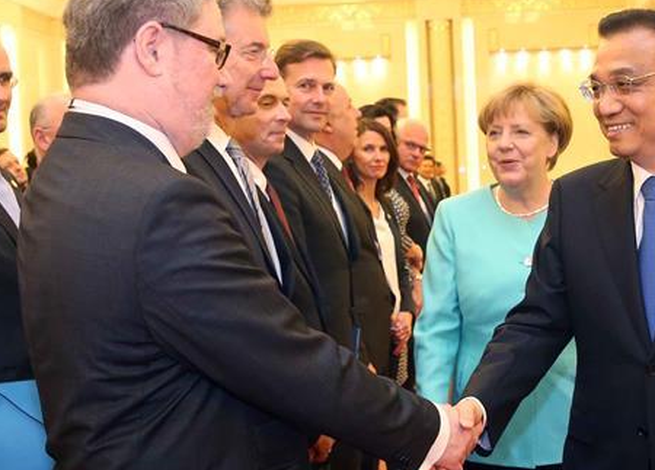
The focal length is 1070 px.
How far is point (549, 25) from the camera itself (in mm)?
19659

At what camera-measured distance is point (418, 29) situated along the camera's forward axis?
1957cm

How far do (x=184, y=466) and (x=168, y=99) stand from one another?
0.56 m

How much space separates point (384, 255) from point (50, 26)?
53.0 ft

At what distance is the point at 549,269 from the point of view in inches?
87.8

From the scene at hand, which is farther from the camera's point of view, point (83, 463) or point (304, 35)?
point (304, 35)

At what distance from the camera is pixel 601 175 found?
218 centimetres

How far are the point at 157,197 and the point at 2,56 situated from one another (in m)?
1.71

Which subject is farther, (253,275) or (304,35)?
(304,35)

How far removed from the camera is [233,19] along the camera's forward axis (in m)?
2.52

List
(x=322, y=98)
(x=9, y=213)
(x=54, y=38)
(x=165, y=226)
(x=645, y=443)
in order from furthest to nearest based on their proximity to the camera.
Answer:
(x=54, y=38)
(x=322, y=98)
(x=9, y=213)
(x=645, y=443)
(x=165, y=226)

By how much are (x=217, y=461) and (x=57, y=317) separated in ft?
1.00

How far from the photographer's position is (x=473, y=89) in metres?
20.0

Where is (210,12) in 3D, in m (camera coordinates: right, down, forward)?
(-0.18, -0.35, 1.73)

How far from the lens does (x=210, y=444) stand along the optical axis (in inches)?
61.1

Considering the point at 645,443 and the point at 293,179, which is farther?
the point at 293,179

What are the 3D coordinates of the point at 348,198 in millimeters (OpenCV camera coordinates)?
(74, -123, 3696)

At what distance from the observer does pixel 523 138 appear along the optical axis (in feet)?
9.22

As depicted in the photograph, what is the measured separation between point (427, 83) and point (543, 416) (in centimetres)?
1717

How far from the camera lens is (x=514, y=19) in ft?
64.4

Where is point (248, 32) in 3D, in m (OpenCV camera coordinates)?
(-0.18, -0.46, 2.53)

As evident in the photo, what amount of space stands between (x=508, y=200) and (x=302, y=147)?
80 cm

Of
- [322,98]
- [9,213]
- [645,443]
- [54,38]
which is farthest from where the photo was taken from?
[54,38]
